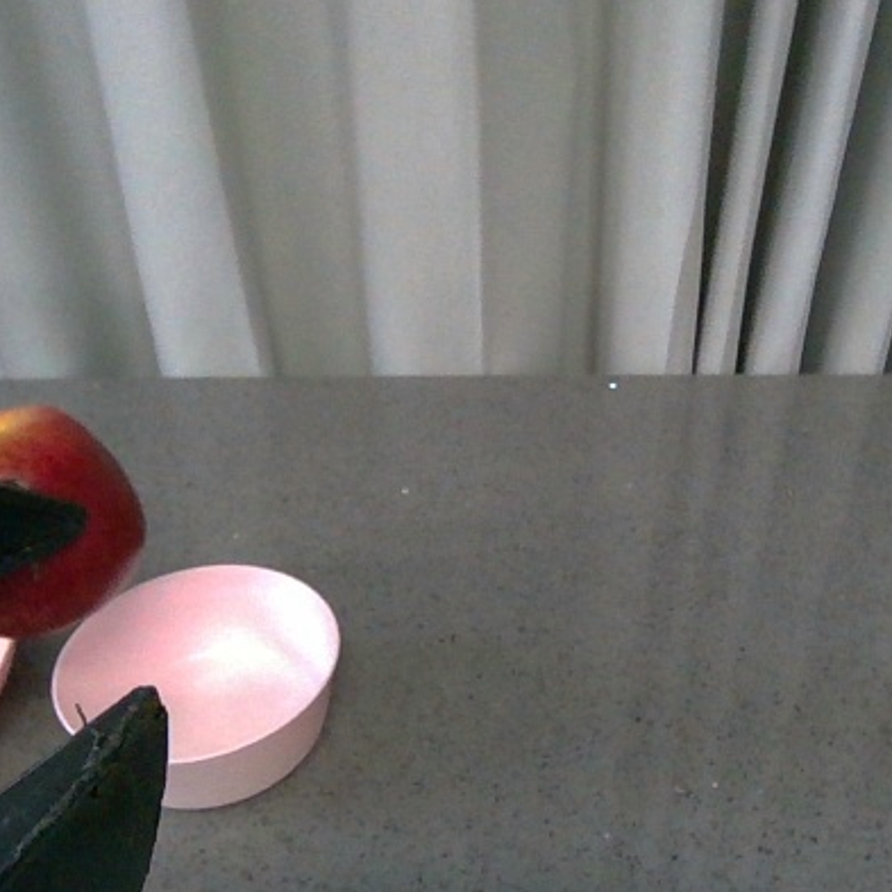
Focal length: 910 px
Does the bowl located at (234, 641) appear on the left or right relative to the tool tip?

left

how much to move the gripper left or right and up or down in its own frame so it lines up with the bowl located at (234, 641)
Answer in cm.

12.3 left and 21.0 down

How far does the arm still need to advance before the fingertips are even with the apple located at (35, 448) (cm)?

20.7

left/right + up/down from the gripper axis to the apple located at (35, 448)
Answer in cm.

15.9 left and 6.9 down

